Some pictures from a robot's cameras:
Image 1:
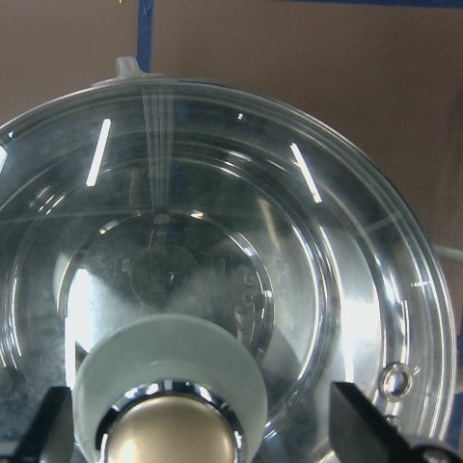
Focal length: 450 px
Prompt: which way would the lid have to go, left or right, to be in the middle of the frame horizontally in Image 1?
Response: left

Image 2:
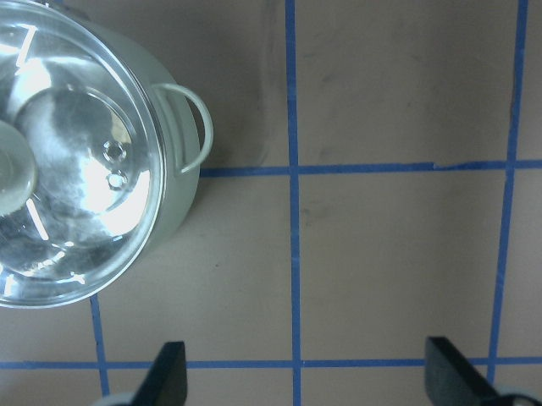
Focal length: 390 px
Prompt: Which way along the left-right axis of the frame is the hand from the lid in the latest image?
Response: right

